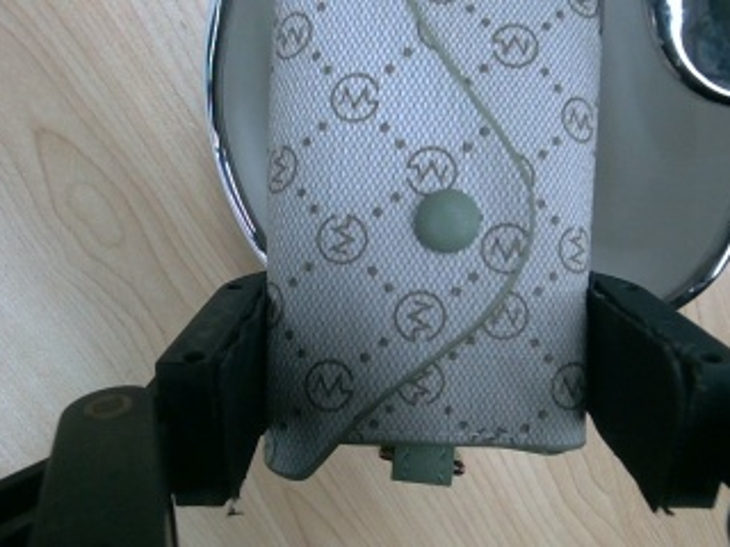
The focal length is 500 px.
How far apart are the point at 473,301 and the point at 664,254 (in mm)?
78

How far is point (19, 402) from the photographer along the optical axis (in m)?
0.182

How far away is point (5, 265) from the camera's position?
6.85 inches

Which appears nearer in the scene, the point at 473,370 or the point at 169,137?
the point at 473,370

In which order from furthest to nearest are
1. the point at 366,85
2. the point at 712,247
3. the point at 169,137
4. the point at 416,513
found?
the point at 416,513 > the point at 169,137 > the point at 712,247 > the point at 366,85

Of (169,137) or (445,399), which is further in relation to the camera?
(169,137)

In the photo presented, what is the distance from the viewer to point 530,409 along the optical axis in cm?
7.5

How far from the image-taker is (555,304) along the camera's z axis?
2.92 inches

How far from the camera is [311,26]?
0.242ft

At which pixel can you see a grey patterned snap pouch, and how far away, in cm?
(430, 229), 7.2 cm

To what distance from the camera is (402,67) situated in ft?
0.238

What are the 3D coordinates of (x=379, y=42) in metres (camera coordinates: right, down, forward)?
(0.002, -0.034, 0.073)

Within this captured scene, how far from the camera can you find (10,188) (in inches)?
6.69

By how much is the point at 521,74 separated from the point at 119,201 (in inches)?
5.96

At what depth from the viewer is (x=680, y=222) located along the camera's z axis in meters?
0.120

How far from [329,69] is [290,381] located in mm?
47

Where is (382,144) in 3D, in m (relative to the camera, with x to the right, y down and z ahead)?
(0.003, -0.019, 0.073)
